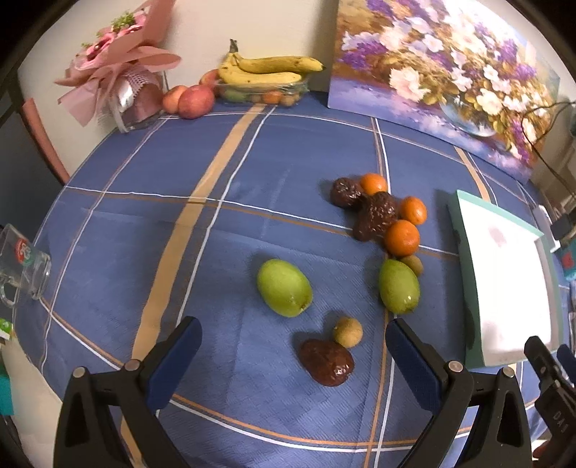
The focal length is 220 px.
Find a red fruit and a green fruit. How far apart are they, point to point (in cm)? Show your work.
Red fruit: at (197, 101), depth ≈ 32.4 cm
Green fruit: at (283, 286), depth ≈ 17.1 cm
Offset across the image ≈ 36.3 cm
Depth offset = 32.4 - 17.1 = 15.3 cm
Total distance = √(offset across the image² + depth offset²) = √(36.3² + 15.3²) = 39.4 cm
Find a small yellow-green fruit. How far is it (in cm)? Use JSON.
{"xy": [346, 333], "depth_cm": 16.5}
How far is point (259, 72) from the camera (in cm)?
33.9
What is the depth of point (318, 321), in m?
0.189
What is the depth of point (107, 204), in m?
0.252
